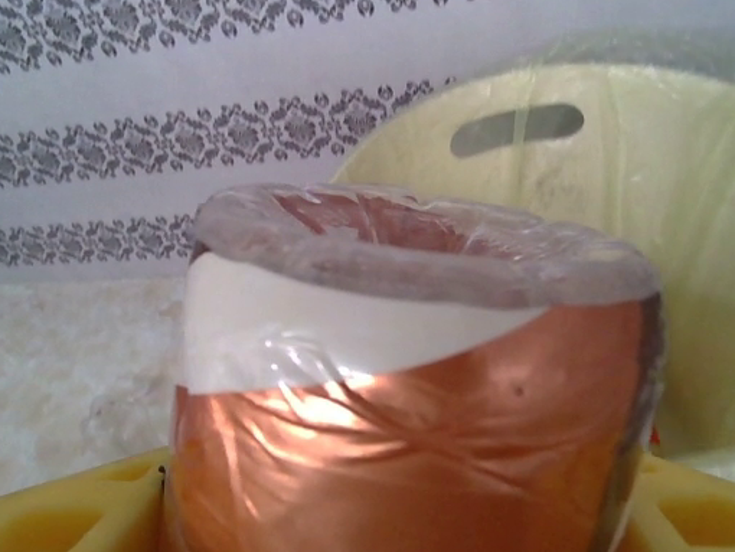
How far back is the point at (48, 10) relative to the bin near (718, 264), as seen by the camera?
[A] 74mm
[B] 189mm
[C] 119mm
C
What's the range from the camera to the point at (709, 314)?
[A] 226mm
[B] 385mm
B
Please tell me the depth of the point at (140, 535) as seen from the camera.
[A] 70mm
[B] 140mm
A
